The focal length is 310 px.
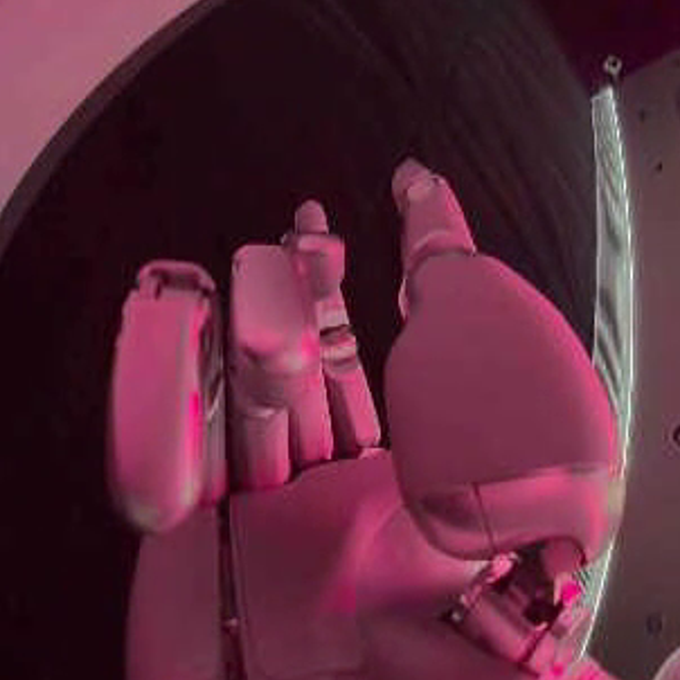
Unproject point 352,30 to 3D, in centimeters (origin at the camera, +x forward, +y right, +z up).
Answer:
(61.9, 1.0, 65.4)

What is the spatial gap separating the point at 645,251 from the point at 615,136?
0.962m

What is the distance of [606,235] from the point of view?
128.1 cm

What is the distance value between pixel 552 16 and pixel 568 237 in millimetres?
1819

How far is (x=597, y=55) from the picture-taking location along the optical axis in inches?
56.37

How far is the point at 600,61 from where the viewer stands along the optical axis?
1464 mm

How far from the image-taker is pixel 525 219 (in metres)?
0.955

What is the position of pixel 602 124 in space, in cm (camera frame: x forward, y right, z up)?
(148.8, 205.4, 130.1)

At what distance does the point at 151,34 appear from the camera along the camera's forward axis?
16.8 centimetres

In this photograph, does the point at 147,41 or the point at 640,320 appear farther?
the point at 640,320

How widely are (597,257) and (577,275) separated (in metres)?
0.382

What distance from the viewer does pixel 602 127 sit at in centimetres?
148.2

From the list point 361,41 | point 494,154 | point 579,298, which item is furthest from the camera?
point 579,298

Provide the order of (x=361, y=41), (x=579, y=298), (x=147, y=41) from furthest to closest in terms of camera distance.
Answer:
(x=579, y=298) → (x=361, y=41) → (x=147, y=41)

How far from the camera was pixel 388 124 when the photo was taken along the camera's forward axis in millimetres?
679

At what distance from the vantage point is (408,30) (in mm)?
709

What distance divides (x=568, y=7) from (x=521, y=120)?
67.20 inches

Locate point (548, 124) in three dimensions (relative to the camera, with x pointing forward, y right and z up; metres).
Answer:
(1.111, 1.057, 0.862)

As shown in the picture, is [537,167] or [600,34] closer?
[537,167]

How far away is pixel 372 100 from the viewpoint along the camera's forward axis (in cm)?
65.3

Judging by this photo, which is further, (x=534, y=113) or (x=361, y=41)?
(x=534, y=113)

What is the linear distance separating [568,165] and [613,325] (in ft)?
2.481

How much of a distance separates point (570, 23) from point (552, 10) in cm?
20.1
